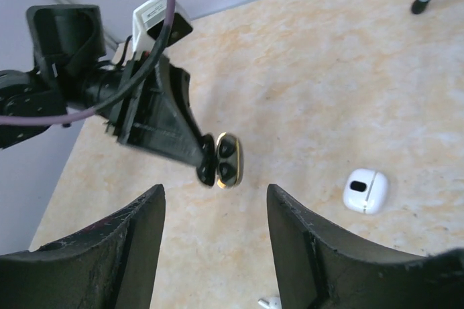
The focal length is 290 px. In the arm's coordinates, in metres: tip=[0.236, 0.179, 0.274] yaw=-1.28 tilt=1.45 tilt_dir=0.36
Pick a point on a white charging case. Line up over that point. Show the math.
White charging case: pixel (366, 188)
Going straight down, the gripper lands at: (331, 269)
Gap right in the image ≈ 0.061 m
Gap up in the image ≈ 0.079 m
Image right, in the arm's axes = (cos(yaw), sin(yaw)) = (cos(-1.28), sin(-1.28)) = (0.287, -0.958)
Image up, in the arm's axes = (-sin(yaw), cos(yaw)) = (0.958, 0.287)
Move = gap right × image right + gap up × image up = 0.061 × (0.287, -0.958) + 0.079 × (0.958, 0.287) = (0.093, -0.036) m
New position = tip + move = (0.236, 0.179) + (0.093, -0.036) = (0.329, 0.143) m
Distance to move = √(0.093² + (-0.036)²) = 0.100 m
Lined up before moving (within 0.02 m)? 0.100 ≥ 0.02, so no
